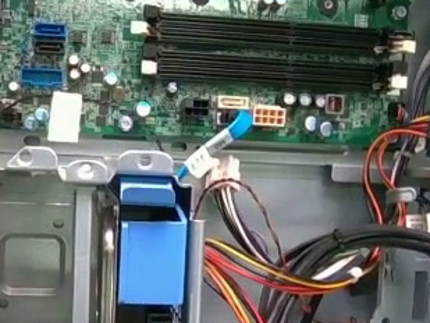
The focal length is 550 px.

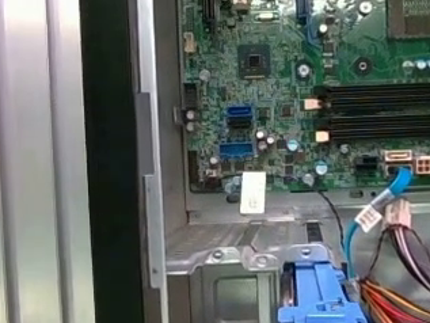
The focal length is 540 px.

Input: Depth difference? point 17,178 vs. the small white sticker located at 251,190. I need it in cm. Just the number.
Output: 10.4
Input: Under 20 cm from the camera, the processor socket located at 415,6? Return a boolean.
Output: False
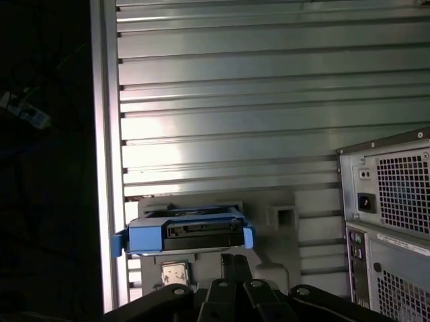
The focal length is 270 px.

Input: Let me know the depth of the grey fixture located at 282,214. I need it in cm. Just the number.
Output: 34.9
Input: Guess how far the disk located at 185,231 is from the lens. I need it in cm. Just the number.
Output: 21.6
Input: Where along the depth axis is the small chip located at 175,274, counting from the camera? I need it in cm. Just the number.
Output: 34.4
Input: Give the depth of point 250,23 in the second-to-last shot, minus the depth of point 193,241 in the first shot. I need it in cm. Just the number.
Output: 17.3
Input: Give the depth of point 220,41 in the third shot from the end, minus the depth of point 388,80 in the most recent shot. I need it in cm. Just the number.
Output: -7.2
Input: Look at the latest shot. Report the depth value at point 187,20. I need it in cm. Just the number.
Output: 38.4
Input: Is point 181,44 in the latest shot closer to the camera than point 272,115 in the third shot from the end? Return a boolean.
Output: False
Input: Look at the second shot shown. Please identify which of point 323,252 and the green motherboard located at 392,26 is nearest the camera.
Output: point 323,252
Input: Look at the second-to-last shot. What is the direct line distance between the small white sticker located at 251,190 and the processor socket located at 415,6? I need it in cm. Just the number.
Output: 16.6
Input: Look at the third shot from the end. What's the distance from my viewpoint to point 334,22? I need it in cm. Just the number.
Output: 33.3
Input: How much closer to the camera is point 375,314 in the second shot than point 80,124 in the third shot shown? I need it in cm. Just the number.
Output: 88.0
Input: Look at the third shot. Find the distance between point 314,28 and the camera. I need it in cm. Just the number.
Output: 38.7
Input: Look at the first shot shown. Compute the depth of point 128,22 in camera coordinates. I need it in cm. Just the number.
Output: 30.5
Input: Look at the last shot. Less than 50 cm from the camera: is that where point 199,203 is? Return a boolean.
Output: True
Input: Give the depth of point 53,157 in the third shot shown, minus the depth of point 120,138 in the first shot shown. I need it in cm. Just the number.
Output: 86.2
